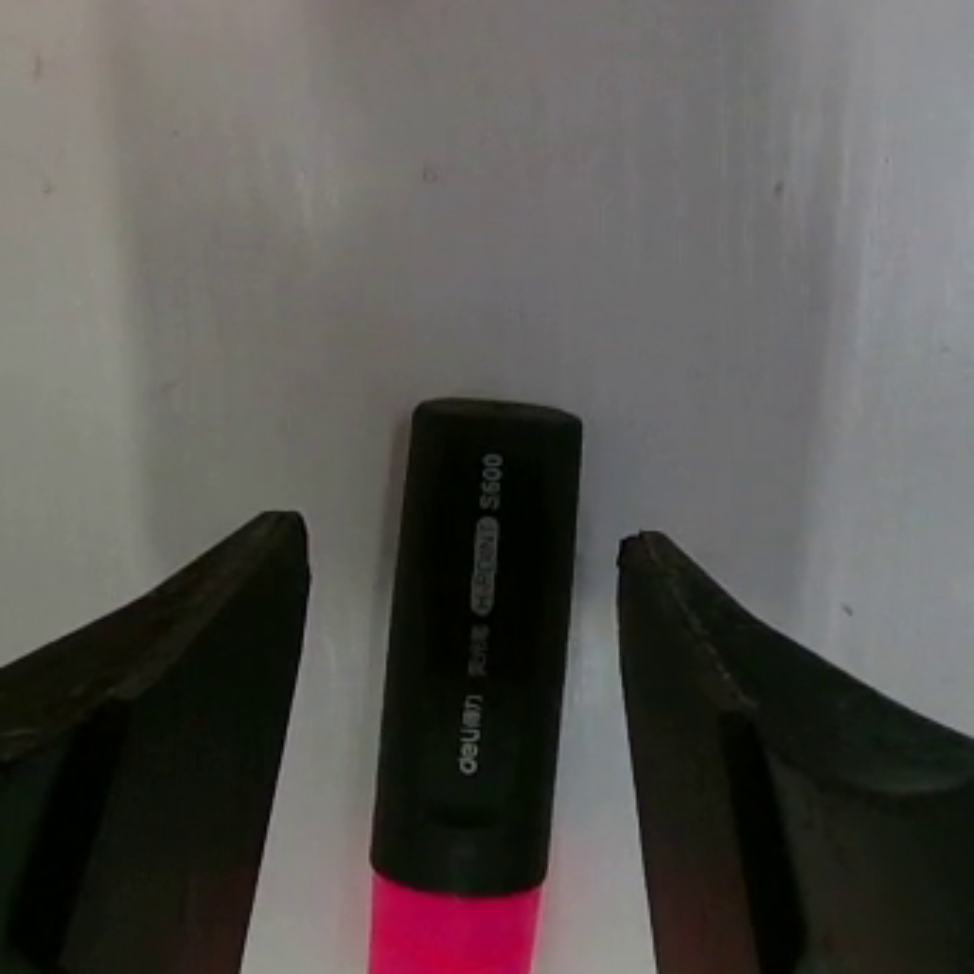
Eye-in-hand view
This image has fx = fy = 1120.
How far must the fingertips go to be at the pink-black marker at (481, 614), in inches? -> 0.5
